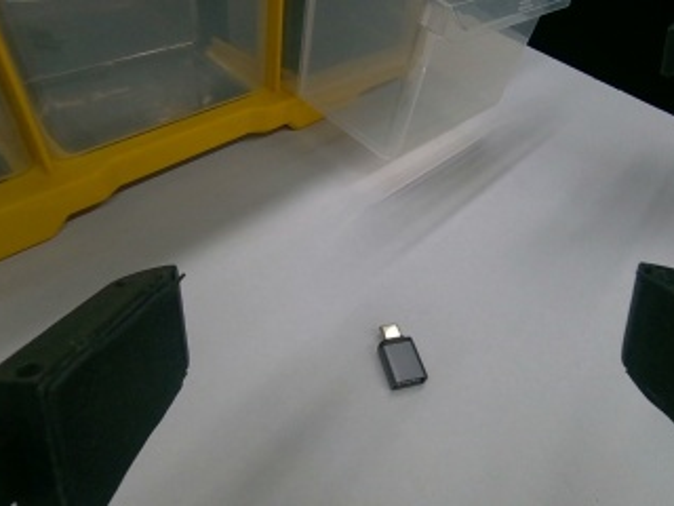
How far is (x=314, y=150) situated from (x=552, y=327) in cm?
15.8

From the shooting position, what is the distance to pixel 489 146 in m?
0.30

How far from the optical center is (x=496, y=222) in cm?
24.7

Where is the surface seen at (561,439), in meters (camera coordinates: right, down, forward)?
(0.085, 0.071, 0.169)

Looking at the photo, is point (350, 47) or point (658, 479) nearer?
point (658, 479)

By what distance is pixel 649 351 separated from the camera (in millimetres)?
81

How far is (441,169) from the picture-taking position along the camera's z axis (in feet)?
0.89

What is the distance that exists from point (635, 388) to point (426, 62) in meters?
0.16

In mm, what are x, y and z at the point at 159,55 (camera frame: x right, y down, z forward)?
(-77, -86, 201)

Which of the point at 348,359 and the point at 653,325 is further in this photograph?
the point at 348,359

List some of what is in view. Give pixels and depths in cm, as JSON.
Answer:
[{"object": "small grey adapter", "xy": [401, 361], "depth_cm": 17.6}]

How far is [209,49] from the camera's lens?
0.22 meters

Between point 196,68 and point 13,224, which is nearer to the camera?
point 13,224

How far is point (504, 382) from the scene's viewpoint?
182mm

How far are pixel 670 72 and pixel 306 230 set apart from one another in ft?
0.67

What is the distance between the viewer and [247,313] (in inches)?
7.38

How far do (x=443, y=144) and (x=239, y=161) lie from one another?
129mm

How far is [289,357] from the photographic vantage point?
0.18 m
